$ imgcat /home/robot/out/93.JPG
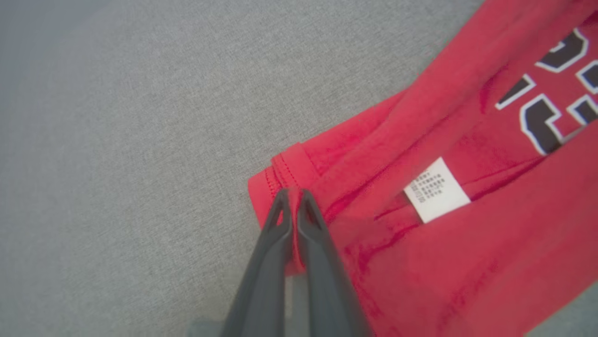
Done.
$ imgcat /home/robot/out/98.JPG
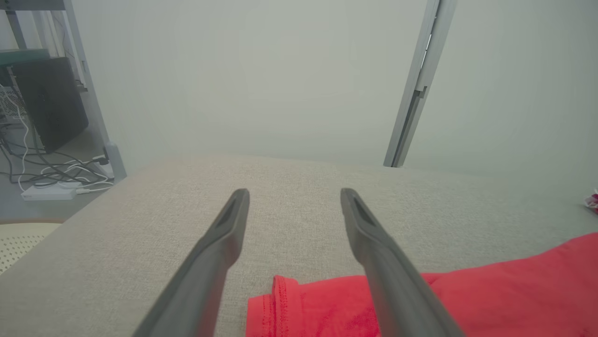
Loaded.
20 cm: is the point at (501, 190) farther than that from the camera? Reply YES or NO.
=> YES.
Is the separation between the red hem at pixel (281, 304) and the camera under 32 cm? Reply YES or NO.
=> YES.
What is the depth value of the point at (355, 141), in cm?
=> 74.5 cm.
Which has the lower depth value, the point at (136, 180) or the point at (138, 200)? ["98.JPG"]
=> The point at (138, 200).
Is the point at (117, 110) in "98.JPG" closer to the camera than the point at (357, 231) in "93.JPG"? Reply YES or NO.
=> NO.
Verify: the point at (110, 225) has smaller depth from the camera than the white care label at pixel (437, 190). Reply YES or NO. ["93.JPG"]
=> NO.
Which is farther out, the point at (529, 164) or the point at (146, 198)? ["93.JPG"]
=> The point at (146, 198).
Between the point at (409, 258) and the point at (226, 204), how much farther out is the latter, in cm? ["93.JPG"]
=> 2.6 cm.
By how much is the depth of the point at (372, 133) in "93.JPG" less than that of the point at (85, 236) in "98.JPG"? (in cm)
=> 13.5 cm.
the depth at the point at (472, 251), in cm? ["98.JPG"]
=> 26.0 cm.
